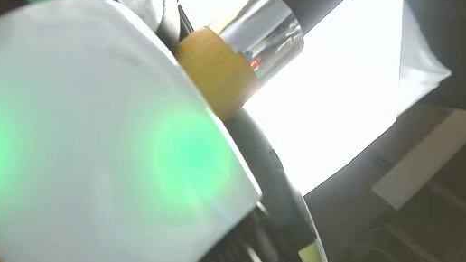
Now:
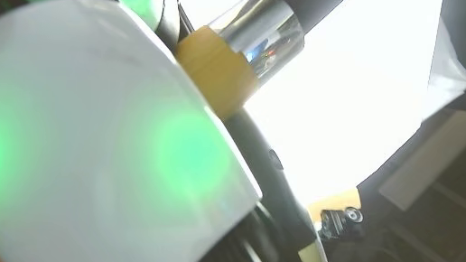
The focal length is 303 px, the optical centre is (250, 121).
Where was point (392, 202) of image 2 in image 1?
[385, 201]
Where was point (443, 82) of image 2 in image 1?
[416, 75]
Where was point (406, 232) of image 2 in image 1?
[400, 231]
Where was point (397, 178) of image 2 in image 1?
[391, 176]
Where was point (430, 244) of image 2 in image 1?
[424, 244]
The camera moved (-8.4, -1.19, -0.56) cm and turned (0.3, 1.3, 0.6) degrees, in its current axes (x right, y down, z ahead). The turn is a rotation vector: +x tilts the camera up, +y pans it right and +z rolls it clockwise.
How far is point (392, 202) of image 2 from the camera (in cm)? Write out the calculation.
Match in image 1: (385, 201)
Lens distortion: small
Corrected for the turn = (385, 201) rotated by (-0.3, -1.3, -0.6) degrees = (378, 201)
Shift in x = 378 − 392 = -14 px
Pixels from centre = 378 − 250 = 128 px
Depth = (focal length × move right − pixels from centre × move ahead) ÷ shift = (303 × (-8.4) − 128 × (-0.56)) ÷ (-14) = (-2545.2 − (-71.68)) ÷ (-14) = -2473.52 ÷ (-14) = 176.7 cm
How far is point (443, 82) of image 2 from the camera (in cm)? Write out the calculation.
Match in image 1: (416, 75)
Lens distortion: too large to triangulate
Depth ≈ 63.3 cm
